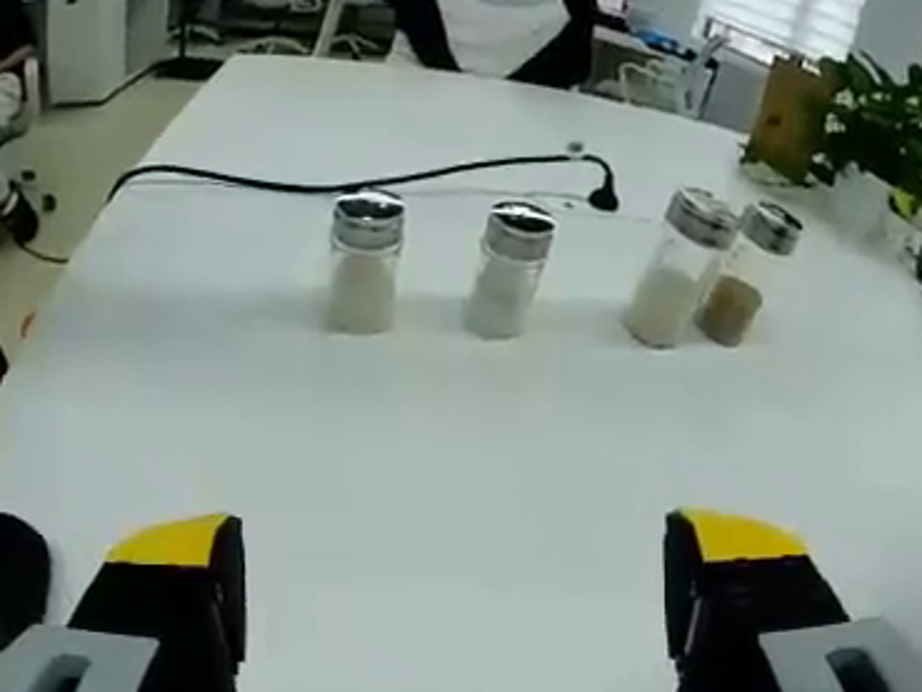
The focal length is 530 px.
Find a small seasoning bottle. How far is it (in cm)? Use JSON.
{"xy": [368, 221], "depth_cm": 30.7}
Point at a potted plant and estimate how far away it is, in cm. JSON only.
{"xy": [888, 138], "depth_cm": 70.5}
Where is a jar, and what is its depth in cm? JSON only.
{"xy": [700, 226], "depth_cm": 34.6}
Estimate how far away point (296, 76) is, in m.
0.84
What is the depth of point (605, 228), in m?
0.56
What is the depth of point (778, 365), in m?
0.41
